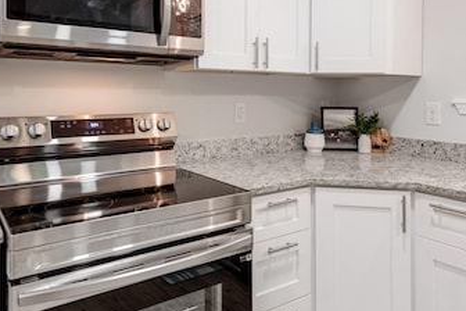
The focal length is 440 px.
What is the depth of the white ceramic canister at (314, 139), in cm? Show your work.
Edges: (314, 121), (314, 153)
Real size ≈ 18.9 cm
Size in the image = 153 - 121 = 32 px
Depth = focal length · real size / size in the image = 440 · 18.9 / 32 = 259.9 cm
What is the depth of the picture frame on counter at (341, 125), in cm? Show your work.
Edges: (339, 106), (339, 150)
Real size ≈ 26.5 cm
Size in the image = 150 - 106 = 44 px
Depth = focal length · real size / size in the image = 440 · 26.5 / 44 = 265.0 cm
